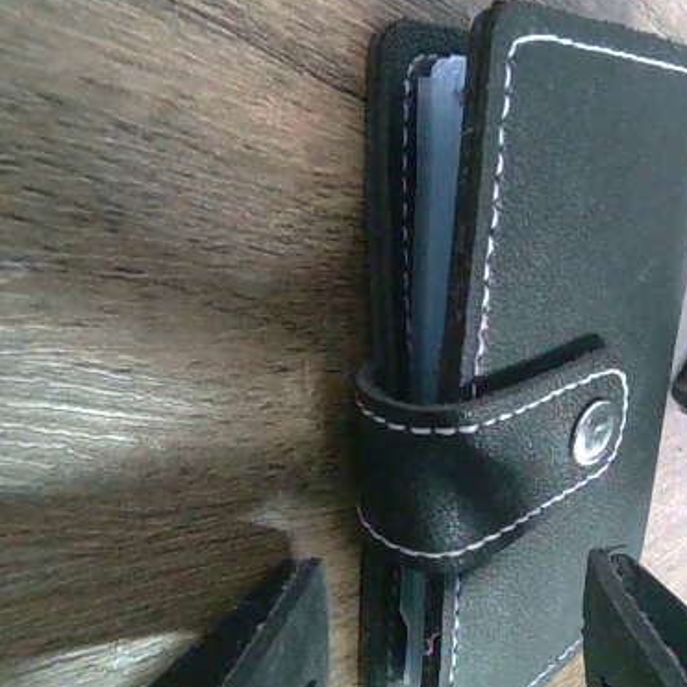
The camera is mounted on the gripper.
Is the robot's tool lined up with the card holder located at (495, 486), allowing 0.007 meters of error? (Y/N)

N.

